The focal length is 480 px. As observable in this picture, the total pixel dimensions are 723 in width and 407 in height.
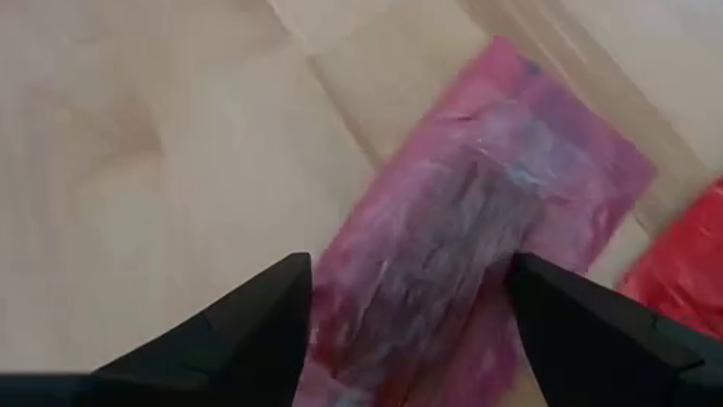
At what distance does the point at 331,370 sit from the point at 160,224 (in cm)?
6.0

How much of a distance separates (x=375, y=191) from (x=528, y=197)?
37mm

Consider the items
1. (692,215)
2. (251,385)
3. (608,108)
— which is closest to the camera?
(251,385)

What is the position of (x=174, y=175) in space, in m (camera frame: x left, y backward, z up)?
(0.051, -0.133, 0.008)

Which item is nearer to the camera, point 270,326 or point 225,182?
point 270,326

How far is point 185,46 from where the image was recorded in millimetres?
147

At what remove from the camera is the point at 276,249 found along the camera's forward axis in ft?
0.400

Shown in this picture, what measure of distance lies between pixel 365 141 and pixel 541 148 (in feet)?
0.148

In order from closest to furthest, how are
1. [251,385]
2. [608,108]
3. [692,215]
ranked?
[251,385], [692,215], [608,108]

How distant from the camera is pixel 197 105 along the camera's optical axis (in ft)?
0.457

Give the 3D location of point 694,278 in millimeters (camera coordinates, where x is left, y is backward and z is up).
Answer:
(-68, -96, -16)

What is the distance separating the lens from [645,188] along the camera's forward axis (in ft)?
0.371

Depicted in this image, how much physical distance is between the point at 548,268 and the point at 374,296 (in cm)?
3.9

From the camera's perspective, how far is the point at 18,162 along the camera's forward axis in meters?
0.142

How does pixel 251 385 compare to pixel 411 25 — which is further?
pixel 411 25

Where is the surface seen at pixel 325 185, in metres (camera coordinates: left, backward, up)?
(0.009, -0.126, 0.005)

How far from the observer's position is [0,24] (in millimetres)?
161

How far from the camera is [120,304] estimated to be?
123 mm

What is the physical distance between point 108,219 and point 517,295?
107 millimetres

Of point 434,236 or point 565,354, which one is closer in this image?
point 565,354

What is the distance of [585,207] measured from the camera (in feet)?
0.367

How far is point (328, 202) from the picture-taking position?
0.407ft

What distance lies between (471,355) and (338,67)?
0.085 metres
